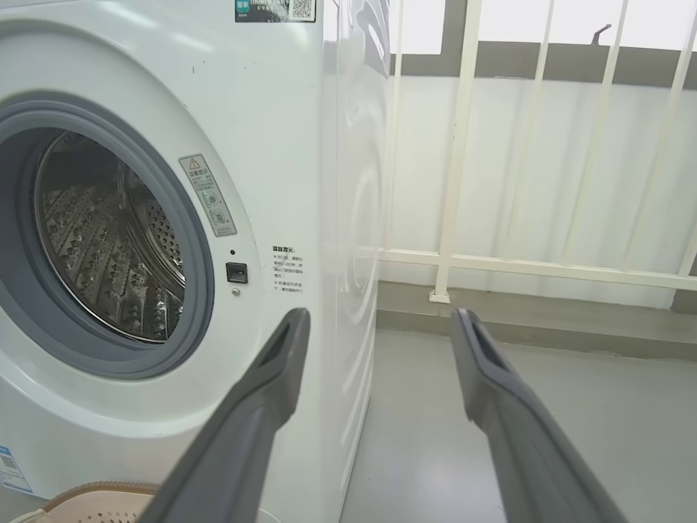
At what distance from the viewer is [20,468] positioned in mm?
555

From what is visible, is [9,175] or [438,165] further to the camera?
[438,165]

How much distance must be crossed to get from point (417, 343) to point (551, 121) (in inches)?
31.20

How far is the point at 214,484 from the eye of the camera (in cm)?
5.8

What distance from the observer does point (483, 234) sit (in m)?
1.195

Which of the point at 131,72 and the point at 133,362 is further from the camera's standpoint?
the point at 133,362

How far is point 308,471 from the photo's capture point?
0.422m

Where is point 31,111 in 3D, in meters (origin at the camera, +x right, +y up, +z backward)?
(-0.321, 0.152, -0.358)

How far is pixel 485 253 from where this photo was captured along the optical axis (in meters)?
1.211

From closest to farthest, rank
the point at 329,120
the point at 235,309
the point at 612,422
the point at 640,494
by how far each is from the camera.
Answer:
the point at 329,120, the point at 235,309, the point at 640,494, the point at 612,422

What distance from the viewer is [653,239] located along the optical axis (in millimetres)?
1096

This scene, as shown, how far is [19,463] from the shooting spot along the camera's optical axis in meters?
0.550

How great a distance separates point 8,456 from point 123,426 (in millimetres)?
258

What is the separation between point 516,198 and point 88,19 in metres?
1.104

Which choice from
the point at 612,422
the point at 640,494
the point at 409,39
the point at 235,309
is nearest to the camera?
the point at 235,309

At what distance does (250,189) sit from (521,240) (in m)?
1.087

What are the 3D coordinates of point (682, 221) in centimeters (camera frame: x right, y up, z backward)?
(106.8, 12.9, -105.7)

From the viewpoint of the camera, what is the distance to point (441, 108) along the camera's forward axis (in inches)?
42.12

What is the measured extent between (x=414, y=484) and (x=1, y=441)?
68.1 centimetres

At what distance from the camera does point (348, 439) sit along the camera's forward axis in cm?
58.3

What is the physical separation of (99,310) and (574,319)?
1.368 metres

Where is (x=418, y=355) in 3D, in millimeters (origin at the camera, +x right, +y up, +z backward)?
(200, -274, -1022)

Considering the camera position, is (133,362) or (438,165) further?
(438,165)
